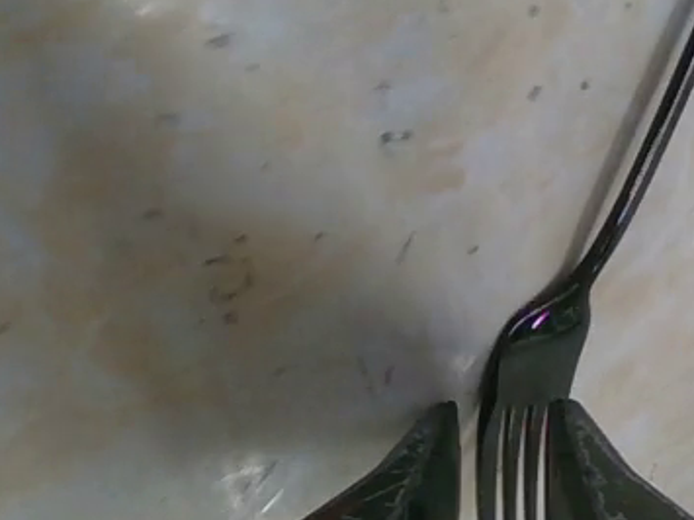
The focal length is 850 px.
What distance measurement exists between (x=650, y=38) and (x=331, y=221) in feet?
0.19

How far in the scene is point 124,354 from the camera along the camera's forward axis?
0.356 ft

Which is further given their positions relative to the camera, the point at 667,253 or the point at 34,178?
the point at 667,253

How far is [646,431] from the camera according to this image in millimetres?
198

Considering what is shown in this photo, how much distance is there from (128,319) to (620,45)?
80 millimetres

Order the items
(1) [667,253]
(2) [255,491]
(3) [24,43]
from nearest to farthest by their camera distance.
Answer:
1. (3) [24,43]
2. (2) [255,491]
3. (1) [667,253]

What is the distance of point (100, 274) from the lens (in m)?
0.10

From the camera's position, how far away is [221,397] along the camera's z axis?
0.12m

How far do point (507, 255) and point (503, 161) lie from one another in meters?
0.02

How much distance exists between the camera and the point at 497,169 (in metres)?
0.12

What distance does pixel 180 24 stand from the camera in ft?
0.30

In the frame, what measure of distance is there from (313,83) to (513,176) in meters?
0.04

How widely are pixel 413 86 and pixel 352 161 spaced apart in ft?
0.04

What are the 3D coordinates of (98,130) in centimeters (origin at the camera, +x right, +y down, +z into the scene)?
(-2.4, -1.3, 9.3)

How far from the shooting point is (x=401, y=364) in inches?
5.37

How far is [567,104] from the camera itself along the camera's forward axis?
0.13 metres

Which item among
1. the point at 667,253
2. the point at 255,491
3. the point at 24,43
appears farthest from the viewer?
the point at 667,253

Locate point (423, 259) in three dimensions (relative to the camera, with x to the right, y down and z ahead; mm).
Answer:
(12, 0, 127)

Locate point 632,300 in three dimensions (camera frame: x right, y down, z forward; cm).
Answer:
(5.8, 0.8, 16.4)

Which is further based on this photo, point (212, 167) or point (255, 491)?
point (255, 491)

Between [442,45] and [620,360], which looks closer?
[442,45]

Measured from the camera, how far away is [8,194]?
92mm

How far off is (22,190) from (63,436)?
0.03 meters
